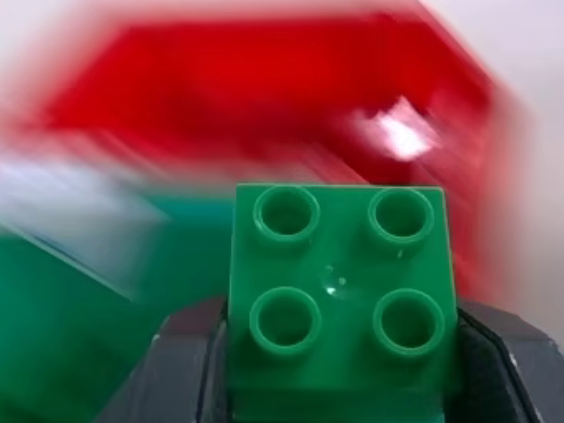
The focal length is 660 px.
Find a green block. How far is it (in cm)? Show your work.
Position in the image: (340, 300)
Endpoints: (341, 185), (341, 420)
Size in the image = 420 - 185 = 235 px
Physical size ≈ 3.4 cm
Depth = focal length · physical size / size in the image = 660 · 3.4 / 235 = 9.5 cm
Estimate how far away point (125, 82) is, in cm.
30.2
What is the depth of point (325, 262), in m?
0.092
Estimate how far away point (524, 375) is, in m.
0.070
